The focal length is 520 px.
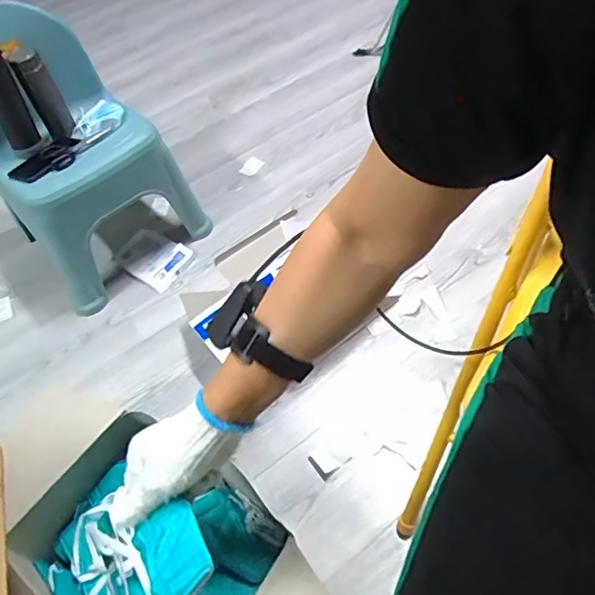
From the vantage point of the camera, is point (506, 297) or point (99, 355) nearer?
point (506, 297)

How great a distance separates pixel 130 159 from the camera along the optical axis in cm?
110.5

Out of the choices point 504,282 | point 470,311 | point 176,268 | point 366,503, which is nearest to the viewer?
point 504,282

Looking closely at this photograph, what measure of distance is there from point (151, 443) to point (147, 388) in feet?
2.098

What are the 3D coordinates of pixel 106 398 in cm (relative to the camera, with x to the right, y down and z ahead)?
(-40.8, 21.2, 110.6)

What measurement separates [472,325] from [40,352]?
972 mm

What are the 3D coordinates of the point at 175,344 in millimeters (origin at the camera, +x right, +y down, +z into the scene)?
(-279, 103, 1173)

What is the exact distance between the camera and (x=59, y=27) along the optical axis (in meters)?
1.144

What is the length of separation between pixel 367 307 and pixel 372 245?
62mm

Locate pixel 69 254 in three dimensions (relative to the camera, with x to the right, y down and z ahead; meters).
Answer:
(-0.511, -0.097, 1.133)

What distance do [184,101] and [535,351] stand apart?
162.1cm

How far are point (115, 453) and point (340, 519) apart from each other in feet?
1.395

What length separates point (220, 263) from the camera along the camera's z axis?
1292mm

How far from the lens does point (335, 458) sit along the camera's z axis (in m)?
0.978

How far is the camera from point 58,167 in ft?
3.481

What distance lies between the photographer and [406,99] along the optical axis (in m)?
0.264

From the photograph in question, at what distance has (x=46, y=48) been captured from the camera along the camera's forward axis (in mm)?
1123

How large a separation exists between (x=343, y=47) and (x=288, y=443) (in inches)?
61.65

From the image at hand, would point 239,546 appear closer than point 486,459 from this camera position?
No

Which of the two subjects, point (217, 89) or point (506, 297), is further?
point (217, 89)

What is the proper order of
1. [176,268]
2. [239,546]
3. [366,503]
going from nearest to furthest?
[239,546] → [366,503] → [176,268]

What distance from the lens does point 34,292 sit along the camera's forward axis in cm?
128.9

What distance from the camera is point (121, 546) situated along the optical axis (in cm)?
47.9
